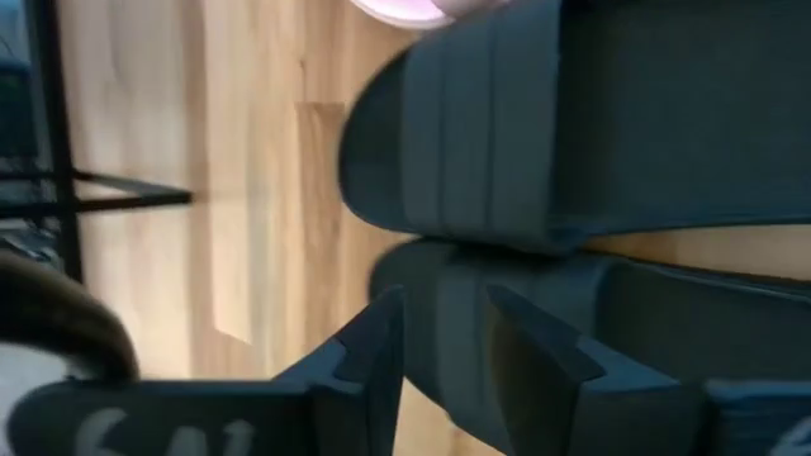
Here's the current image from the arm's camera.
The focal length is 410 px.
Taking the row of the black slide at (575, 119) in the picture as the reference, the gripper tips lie below it.
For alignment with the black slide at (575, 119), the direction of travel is right.
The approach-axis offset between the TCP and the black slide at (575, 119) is 6.7 cm.
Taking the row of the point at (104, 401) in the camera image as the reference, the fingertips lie above it.
